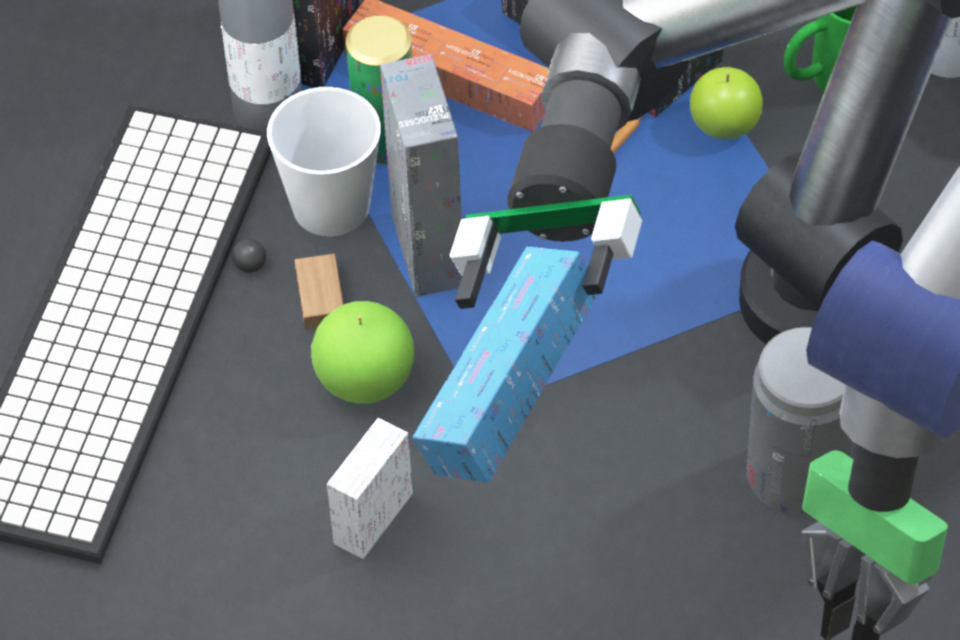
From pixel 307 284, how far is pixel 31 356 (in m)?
0.228

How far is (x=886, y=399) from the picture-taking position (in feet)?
6.586

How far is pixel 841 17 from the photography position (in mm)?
2667

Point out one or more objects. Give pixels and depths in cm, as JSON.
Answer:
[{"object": "block", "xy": [318, 288], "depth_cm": 253.0}, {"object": "keyboard", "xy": [119, 326], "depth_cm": 251.4}]

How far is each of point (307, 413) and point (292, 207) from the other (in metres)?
0.194

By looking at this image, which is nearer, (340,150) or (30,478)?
(30,478)

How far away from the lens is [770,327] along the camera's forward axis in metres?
2.480

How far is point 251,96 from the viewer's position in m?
2.614

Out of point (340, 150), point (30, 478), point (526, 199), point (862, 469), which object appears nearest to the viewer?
point (862, 469)

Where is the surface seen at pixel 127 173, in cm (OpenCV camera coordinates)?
(-29.3, -12.2, 260.9)

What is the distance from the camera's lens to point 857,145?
235.7cm

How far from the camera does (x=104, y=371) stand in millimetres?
2487

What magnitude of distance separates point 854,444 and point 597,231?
35.8 centimetres

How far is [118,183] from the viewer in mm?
2602

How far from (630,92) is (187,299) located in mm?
434

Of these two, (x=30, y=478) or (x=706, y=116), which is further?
(x=706, y=116)

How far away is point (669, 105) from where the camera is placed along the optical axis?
265.7cm

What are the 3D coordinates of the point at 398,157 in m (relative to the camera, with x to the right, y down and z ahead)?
(-0.064, -0.127, 2.451)
